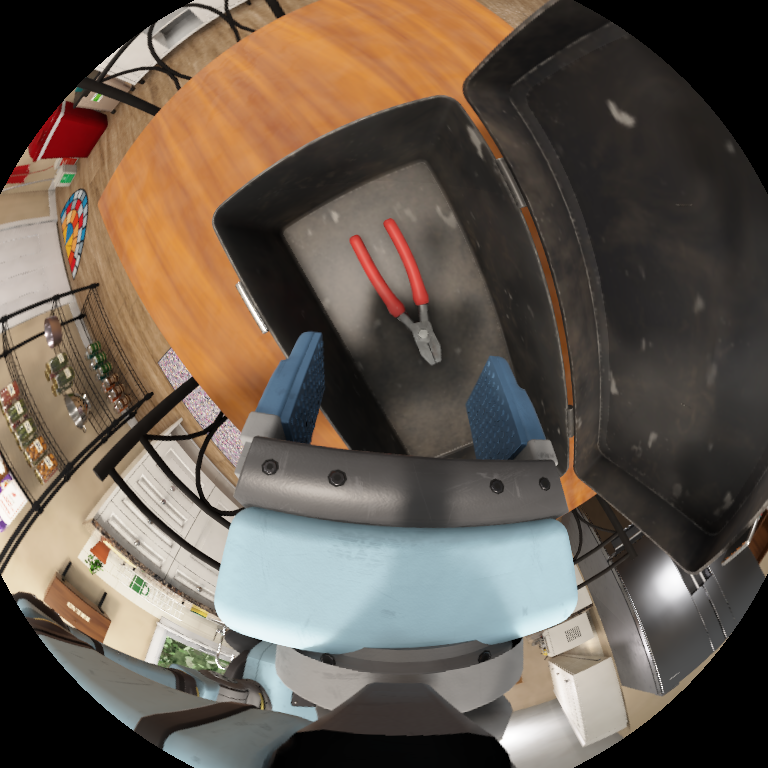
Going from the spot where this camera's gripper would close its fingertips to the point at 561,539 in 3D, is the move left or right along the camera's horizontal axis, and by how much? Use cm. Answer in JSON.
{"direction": "right", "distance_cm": 3.9}

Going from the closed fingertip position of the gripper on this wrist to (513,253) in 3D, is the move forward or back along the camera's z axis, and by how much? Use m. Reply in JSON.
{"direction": "forward", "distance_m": 0.047}

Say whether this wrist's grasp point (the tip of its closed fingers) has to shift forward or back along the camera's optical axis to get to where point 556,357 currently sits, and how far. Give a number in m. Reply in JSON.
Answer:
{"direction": "forward", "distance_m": 0.060}

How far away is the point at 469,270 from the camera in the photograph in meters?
0.265

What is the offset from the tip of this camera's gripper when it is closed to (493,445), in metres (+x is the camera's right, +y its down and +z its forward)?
(0.038, 0.033, -0.028)

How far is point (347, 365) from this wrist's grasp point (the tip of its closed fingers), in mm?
175

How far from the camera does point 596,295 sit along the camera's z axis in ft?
0.525

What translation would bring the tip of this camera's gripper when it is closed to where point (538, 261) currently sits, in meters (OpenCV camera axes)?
(0.105, -0.085, 0.021)

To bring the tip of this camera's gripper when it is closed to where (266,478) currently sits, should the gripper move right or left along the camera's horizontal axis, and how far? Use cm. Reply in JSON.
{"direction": "left", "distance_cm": 3.9}

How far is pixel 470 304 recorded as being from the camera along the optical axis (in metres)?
0.283

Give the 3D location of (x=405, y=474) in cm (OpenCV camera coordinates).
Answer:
(0.6, 2.3, 6.4)

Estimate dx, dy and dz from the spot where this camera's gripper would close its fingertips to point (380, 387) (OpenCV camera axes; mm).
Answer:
(-14, 11, 200)

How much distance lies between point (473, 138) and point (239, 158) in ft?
0.914

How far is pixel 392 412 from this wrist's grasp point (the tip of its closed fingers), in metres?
0.221

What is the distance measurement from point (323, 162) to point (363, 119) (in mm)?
53

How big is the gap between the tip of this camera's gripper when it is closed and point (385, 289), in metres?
0.164

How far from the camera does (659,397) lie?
0.131m

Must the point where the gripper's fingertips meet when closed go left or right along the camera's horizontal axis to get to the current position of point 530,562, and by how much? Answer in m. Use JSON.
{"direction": "right", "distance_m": 0.027}

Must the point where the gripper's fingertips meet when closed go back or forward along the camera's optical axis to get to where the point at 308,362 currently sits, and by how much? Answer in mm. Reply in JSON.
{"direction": "back", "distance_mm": 31}

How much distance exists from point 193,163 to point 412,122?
30.5 centimetres
